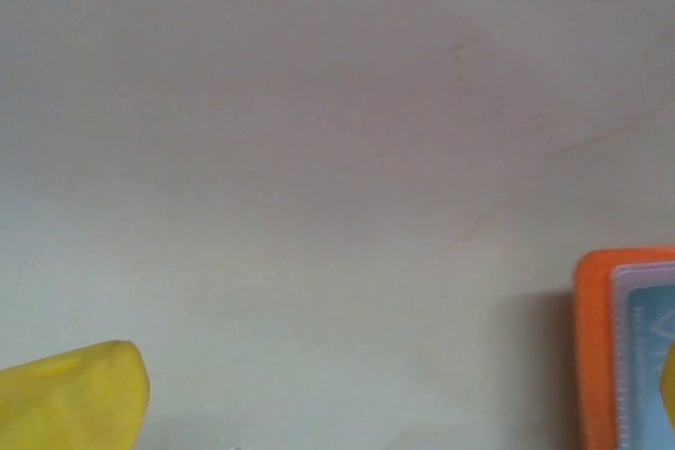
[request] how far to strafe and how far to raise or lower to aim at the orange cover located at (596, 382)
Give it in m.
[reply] Needs 0.05 meters to the right and 0.03 meters down to point at the orange cover located at (596, 382).
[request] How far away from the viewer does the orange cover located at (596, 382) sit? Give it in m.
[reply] Its depth is about 0.13 meters.
